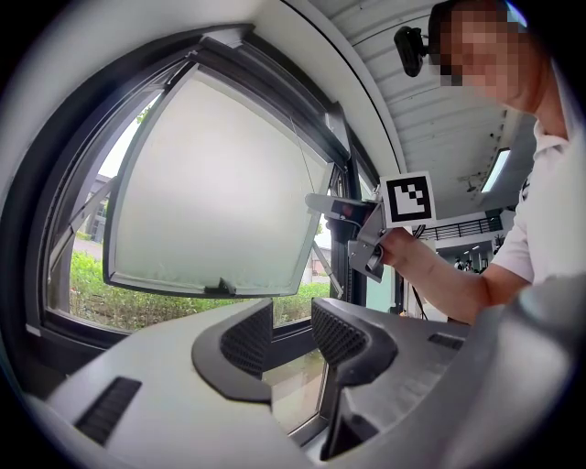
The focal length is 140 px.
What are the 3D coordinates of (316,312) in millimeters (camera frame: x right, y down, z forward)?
(20, 64, 100)

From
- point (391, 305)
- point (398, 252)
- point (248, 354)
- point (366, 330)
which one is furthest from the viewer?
point (391, 305)

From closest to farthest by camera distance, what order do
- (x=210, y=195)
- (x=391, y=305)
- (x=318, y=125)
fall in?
(x=210, y=195) → (x=318, y=125) → (x=391, y=305)

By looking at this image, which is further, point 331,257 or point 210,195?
point 331,257

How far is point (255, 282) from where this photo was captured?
0.589 metres

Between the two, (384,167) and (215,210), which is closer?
(215,210)

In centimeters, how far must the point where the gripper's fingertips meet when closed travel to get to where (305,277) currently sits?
62.9

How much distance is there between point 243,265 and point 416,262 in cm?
54.6

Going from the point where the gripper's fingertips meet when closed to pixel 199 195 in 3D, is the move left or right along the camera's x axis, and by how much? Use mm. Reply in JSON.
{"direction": "left", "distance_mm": 311}

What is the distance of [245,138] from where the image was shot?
45.4 centimetres

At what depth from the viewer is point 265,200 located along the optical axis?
0.561 m

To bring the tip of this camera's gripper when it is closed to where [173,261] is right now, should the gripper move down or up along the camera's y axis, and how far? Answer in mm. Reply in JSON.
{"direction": "down", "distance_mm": 41}

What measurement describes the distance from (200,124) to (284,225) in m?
0.527

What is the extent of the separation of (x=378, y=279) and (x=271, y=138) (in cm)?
61.9

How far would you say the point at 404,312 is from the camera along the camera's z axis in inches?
65.41

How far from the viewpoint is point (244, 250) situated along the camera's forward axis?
538 mm

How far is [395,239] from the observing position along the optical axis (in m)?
0.164

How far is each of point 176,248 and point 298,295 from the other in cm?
59.8

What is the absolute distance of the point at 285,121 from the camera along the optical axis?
50.5 cm

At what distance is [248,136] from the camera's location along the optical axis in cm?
45.8

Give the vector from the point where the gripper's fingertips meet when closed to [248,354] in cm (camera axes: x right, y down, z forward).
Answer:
(-3.8, 3.2, -3.3)

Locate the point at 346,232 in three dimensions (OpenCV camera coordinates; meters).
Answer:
(0.095, -0.001, 0.227)

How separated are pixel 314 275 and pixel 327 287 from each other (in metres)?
0.089

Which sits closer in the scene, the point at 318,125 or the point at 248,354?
the point at 248,354

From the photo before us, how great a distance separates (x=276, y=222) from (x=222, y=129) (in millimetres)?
429

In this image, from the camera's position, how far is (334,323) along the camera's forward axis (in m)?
0.077

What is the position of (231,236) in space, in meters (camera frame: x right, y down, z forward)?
(-0.225, 0.014, 0.493)
